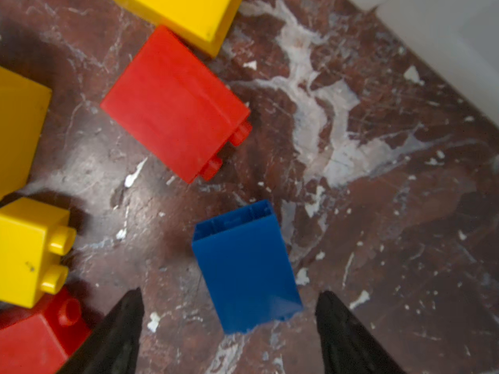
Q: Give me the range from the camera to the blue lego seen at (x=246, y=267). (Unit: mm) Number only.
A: 97
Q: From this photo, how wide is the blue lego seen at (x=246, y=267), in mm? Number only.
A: 31
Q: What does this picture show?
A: It shows a gripper's dark fingertips over colourful toy bricks on a brown, marble-patterned surface.
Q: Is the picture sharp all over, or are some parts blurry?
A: Some parts are blurry
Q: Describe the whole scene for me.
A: Several red, yellow and blue toy bricks lie on a reddish-brown surface with pale, marble-like streaks. Two dark gripper fingertips reach in from the bottom edge, on either side of a blue brick. Part of a pale grey or white object is visible in the top right corner.
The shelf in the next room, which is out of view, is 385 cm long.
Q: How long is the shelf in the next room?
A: 385 cm
